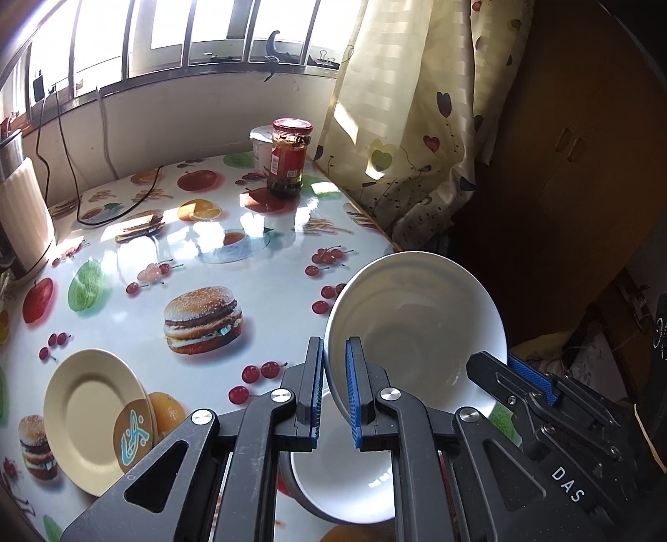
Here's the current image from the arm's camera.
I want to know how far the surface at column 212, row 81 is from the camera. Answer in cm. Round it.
38 centimetres.
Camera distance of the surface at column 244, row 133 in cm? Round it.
It's 52 centimetres away.
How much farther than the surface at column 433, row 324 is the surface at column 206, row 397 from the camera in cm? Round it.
5 centimetres farther.
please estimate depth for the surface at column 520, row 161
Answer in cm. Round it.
About 64 centimetres from the camera.
